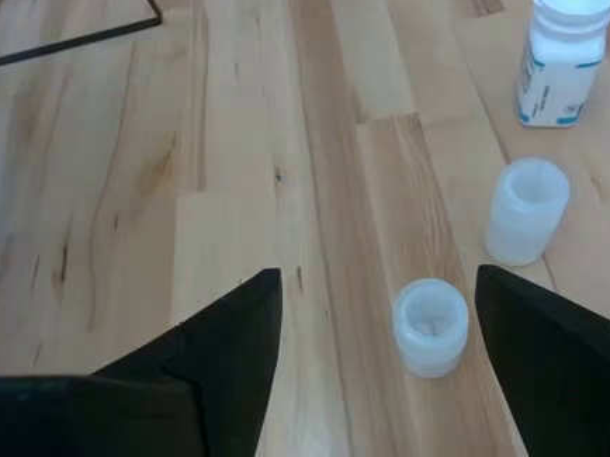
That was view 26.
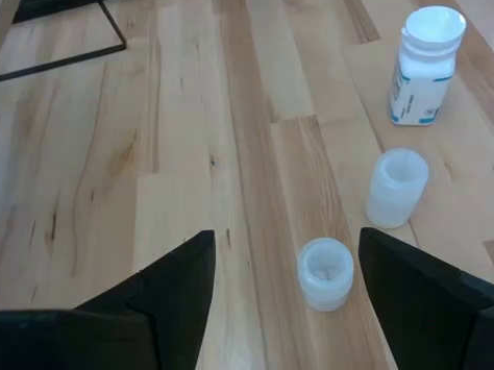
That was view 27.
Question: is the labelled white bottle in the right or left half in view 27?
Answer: right

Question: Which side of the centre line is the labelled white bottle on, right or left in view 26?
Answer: right

